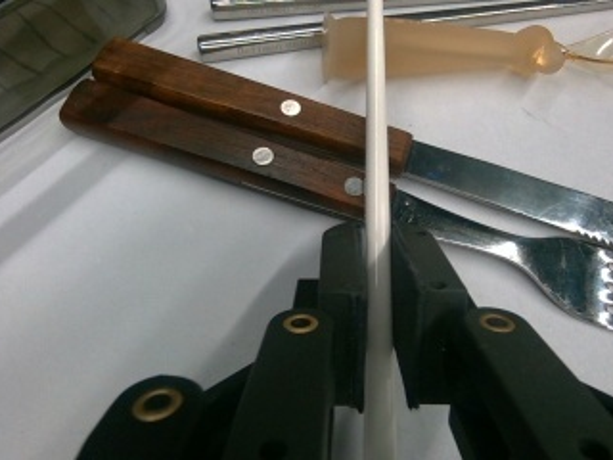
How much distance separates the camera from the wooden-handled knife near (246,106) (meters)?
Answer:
0.121 m
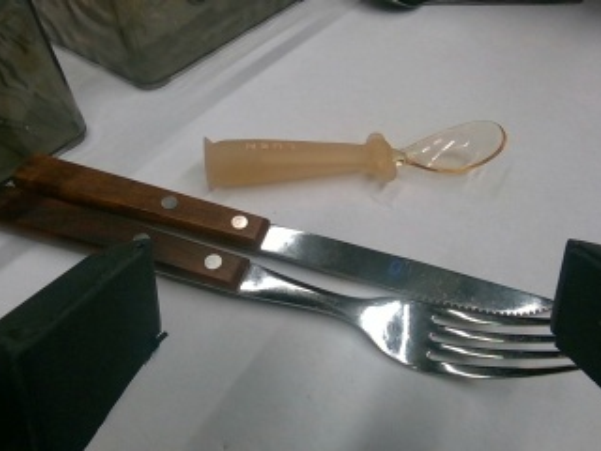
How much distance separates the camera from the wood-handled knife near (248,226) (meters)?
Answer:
0.146 m
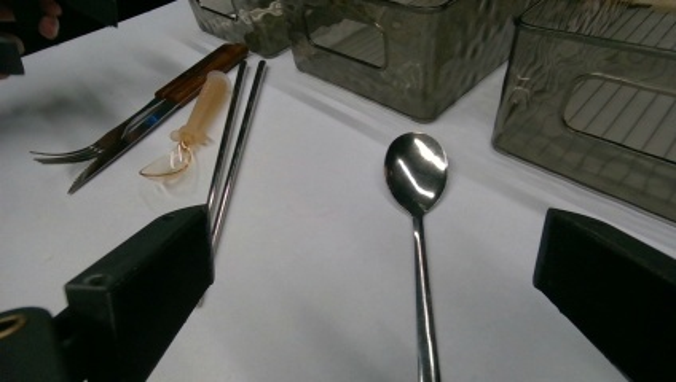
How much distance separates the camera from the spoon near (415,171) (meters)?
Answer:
0.198 m
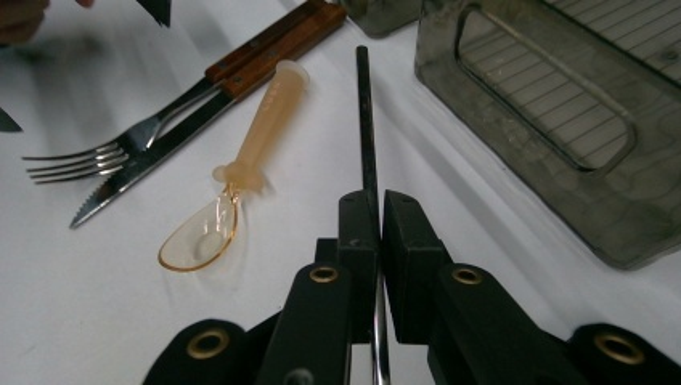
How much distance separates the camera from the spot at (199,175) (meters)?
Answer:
0.187 m
